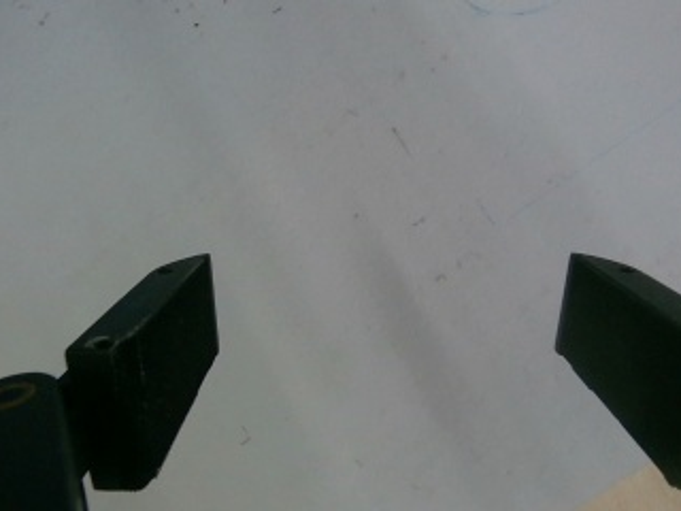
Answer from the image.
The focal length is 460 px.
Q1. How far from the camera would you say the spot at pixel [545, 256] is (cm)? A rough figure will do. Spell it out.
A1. Twenty-one centimetres

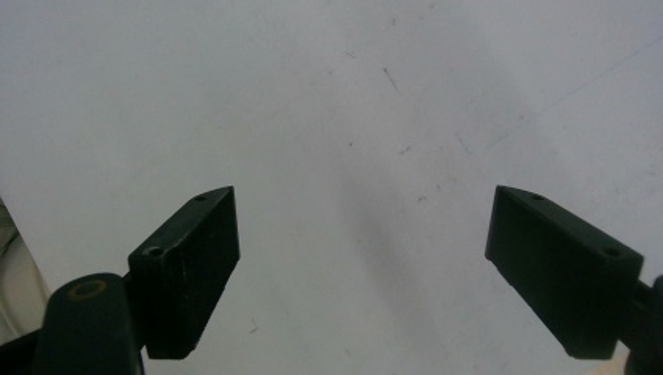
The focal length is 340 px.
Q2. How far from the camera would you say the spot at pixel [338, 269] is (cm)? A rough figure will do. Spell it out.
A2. Eighteen centimetres

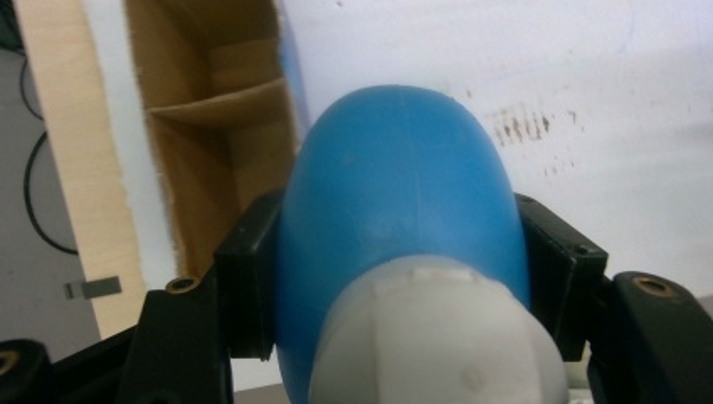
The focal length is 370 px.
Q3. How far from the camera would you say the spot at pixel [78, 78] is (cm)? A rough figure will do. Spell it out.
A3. Forty-two centimetres

